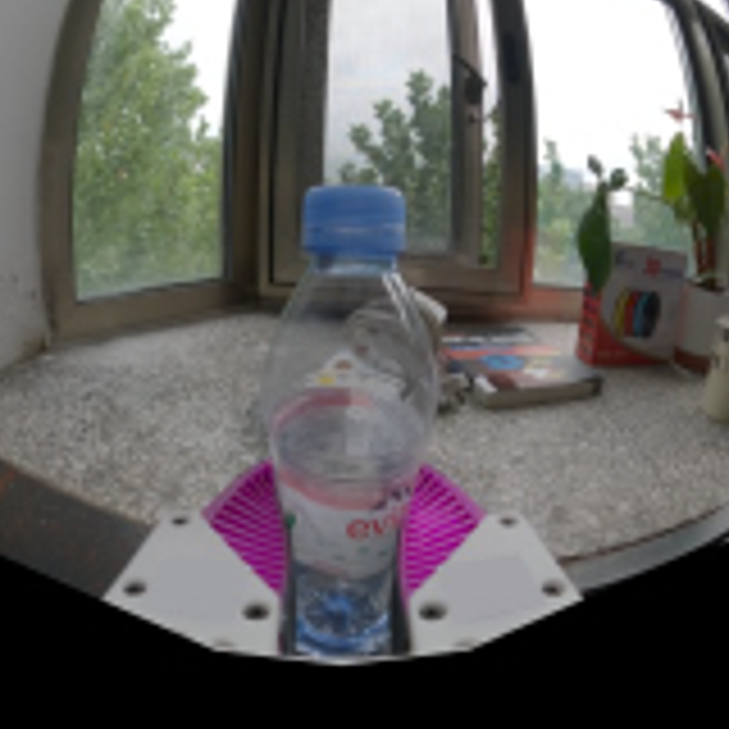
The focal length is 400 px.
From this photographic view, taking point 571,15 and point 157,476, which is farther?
point 571,15

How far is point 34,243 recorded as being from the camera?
0.462 metres

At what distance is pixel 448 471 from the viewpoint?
345 millimetres

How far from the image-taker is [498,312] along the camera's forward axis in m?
0.849

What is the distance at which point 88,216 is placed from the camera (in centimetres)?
55.2

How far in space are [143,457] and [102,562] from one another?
0.140 meters

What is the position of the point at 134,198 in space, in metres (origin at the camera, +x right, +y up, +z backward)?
(-0.443, 0.306, -0.623)

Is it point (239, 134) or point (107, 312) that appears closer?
point (107, 312)

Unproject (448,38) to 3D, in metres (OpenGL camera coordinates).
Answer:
(0.217, 0.752, -0.689)

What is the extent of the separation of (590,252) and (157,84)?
2.803 feet

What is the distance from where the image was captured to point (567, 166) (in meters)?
0.791

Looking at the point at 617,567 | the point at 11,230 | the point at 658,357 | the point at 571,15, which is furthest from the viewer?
the point at 571,15

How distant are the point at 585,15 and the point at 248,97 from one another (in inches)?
37.63

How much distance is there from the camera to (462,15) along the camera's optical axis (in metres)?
0.664

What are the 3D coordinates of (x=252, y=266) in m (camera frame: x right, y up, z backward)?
(-0.252, 0.218, -0.858)

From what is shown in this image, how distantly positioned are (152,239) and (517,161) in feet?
2.497

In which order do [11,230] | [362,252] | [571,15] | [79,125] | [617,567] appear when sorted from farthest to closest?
[571,15] > [79,125] > [11,230] > [617,567] > [362,252]

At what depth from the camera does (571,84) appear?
2.325 ft

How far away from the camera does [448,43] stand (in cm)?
69.3

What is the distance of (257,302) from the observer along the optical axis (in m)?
0.897

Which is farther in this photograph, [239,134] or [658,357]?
[239,134]

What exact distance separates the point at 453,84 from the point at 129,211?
2.506 feet

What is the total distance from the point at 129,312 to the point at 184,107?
444mm
